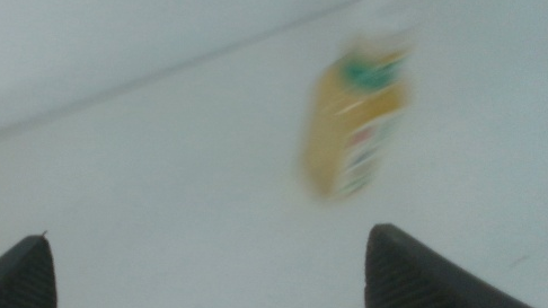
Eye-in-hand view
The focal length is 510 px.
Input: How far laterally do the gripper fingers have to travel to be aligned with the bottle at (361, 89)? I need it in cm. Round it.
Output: Roughly 12 cm to the right.
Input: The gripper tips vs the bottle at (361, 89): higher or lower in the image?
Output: The gripper tips are lower in the image.
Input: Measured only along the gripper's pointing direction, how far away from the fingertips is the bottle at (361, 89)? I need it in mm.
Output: Roughly 259 mm ahead of the tips.
